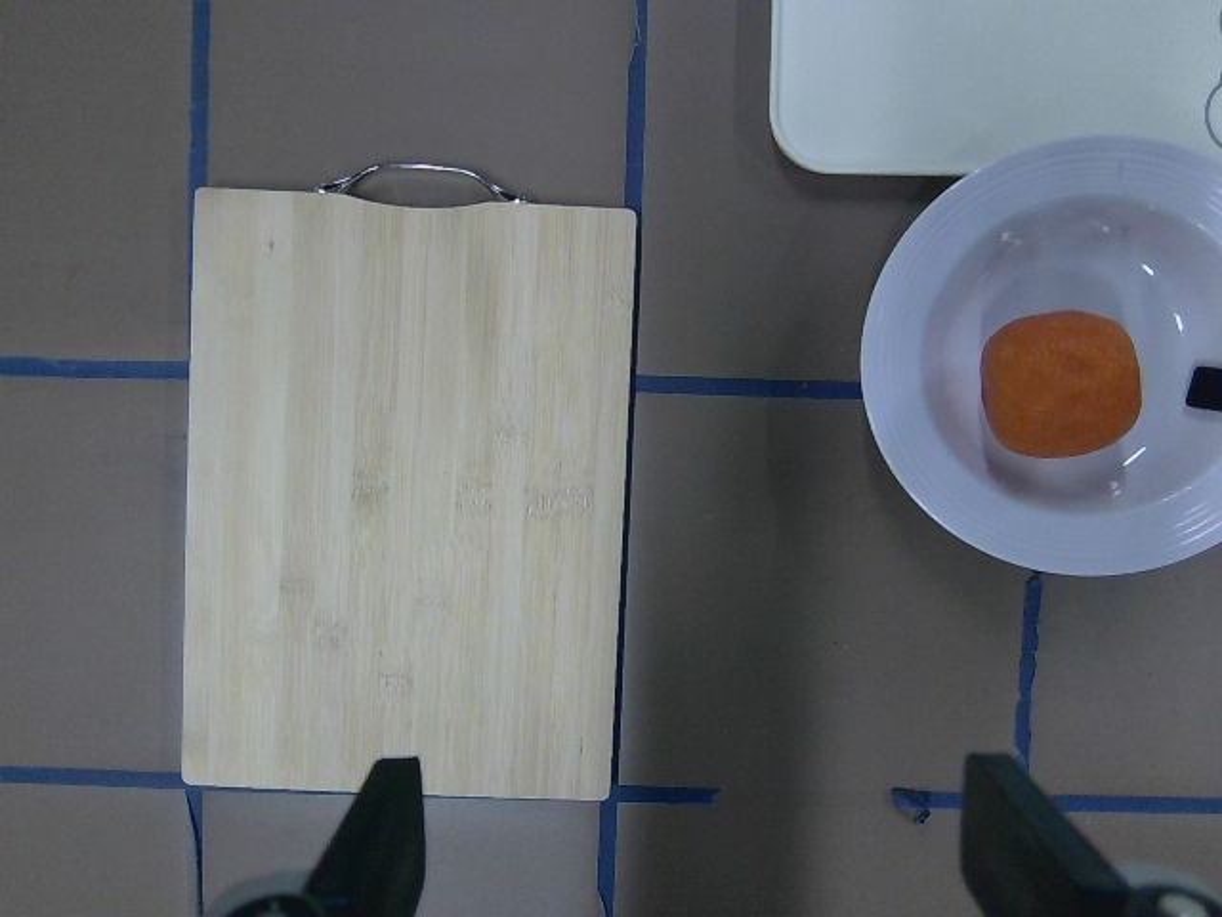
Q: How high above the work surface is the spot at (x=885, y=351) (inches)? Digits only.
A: 1.0
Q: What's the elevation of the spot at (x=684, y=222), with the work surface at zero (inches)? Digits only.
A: 0.0
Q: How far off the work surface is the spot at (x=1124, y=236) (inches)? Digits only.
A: 1.0
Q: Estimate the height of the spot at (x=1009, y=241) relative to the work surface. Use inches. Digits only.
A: 1.0
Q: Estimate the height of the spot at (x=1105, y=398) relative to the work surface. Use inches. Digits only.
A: 2.4
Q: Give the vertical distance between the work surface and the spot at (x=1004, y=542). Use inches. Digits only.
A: 0.6
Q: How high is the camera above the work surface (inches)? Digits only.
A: 19.7
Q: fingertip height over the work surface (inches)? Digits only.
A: 13.6
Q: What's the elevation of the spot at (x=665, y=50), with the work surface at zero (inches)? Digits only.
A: 0.0
